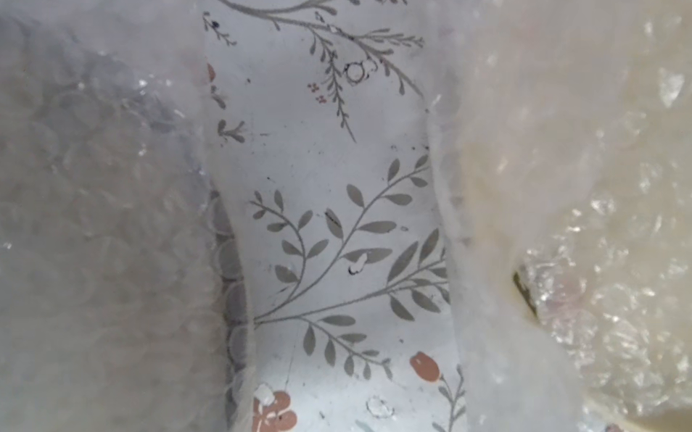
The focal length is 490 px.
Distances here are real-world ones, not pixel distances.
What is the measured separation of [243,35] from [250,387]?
92 millimetres

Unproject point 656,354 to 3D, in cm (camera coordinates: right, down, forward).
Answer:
(8.4, 3.6, 13.6)

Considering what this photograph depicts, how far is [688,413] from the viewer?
138 millimetres

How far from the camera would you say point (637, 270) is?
0.433 feet

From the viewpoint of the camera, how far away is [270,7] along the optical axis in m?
0.135

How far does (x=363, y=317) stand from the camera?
138 millimetres

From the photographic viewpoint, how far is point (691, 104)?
0.382 ft

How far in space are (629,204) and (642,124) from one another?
19mm

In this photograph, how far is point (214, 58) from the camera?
13.5 centimetres

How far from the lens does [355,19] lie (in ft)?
0.448

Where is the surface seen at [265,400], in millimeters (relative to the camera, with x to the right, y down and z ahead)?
(-23, 49, 137)

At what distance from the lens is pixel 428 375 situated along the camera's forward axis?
0.455 feet

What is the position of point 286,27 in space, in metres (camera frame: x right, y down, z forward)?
(-0.017, -0.049, 0.136)

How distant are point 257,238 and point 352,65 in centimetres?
5.2

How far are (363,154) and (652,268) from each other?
81mm

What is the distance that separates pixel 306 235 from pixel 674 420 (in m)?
0.113

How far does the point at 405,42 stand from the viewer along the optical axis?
0.137m

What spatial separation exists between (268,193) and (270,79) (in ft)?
0.097
